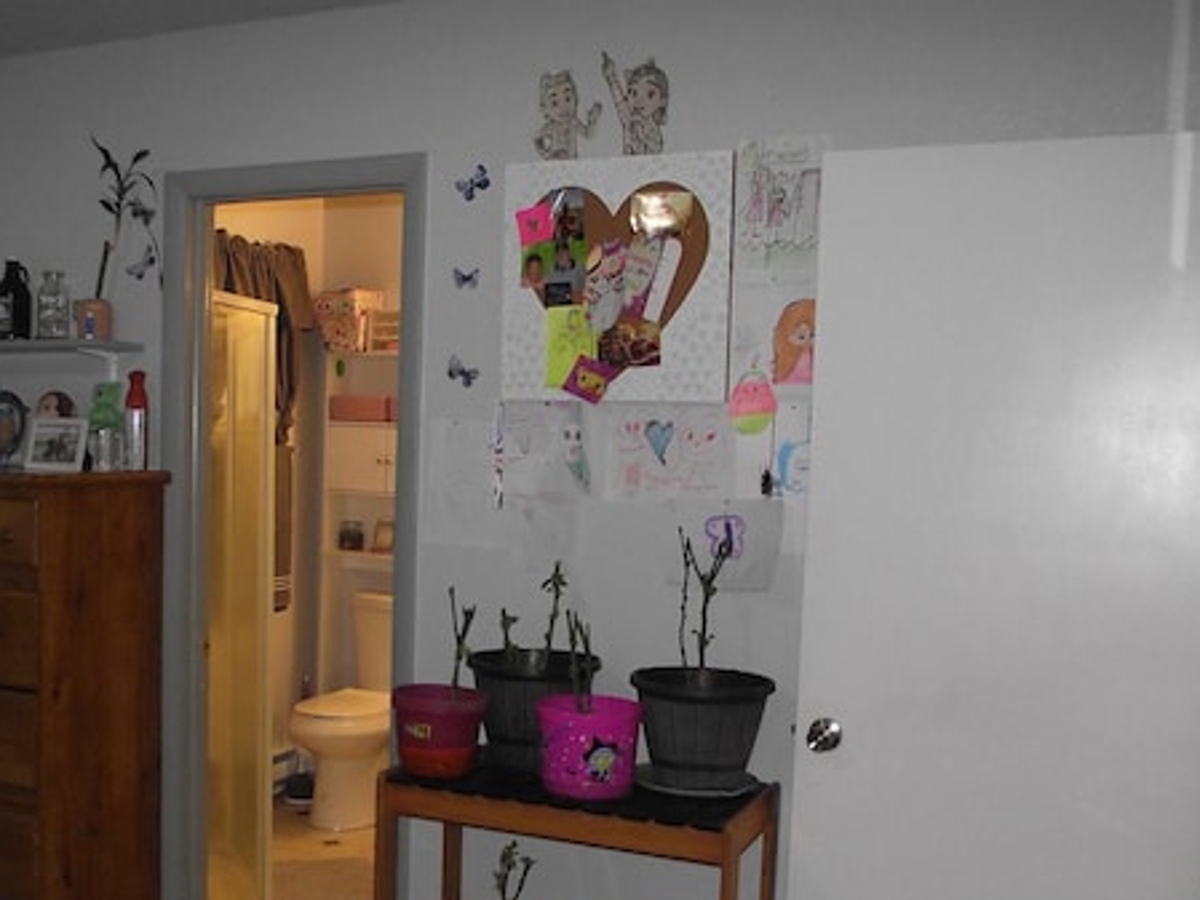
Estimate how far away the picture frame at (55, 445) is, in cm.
346.3
